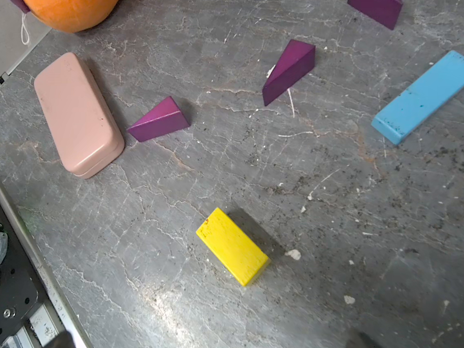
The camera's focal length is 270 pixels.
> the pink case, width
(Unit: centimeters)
7 cm.
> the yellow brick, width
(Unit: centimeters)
3 cm.
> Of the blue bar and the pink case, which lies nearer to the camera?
The blue bar.
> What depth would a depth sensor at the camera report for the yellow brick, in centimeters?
23 cm.
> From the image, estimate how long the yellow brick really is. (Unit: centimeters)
6 cm.
